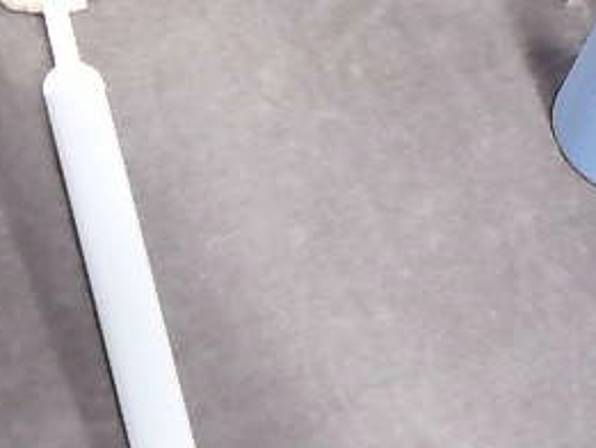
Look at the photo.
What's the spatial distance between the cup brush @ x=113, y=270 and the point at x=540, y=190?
About 16.9 cm.
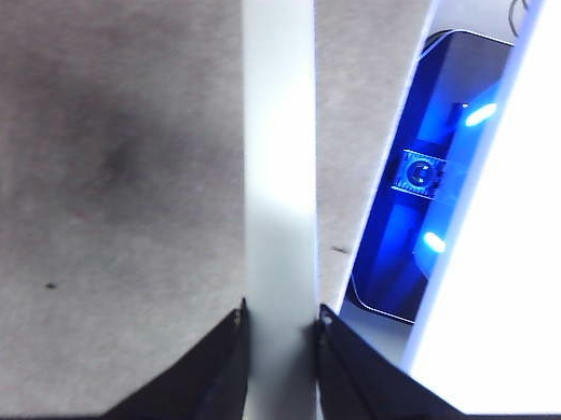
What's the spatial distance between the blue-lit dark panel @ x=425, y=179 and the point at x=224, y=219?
About 71.8 cm.
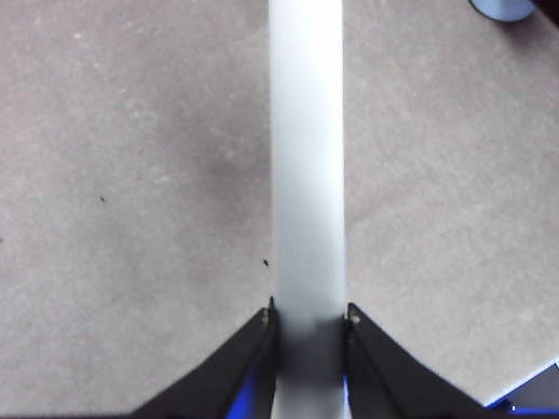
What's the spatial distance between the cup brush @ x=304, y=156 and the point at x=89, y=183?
About 28.6 cm.
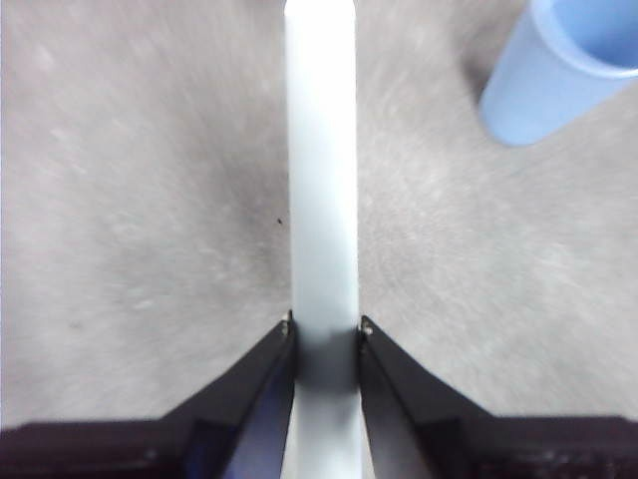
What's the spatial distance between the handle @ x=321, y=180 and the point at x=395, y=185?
About 22.3 cm.
